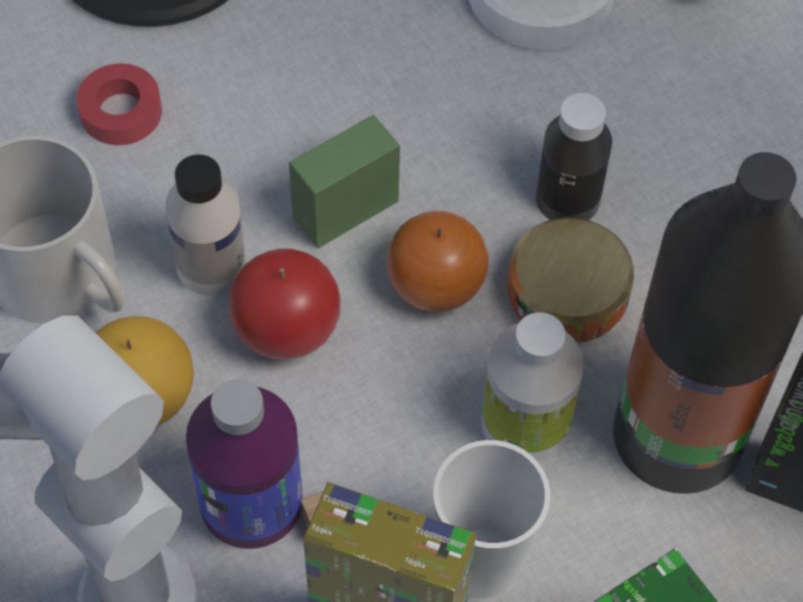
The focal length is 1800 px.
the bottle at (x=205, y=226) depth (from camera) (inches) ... 46
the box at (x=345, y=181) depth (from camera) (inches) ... 48
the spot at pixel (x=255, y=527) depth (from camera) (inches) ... 44
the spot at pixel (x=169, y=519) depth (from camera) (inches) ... 39
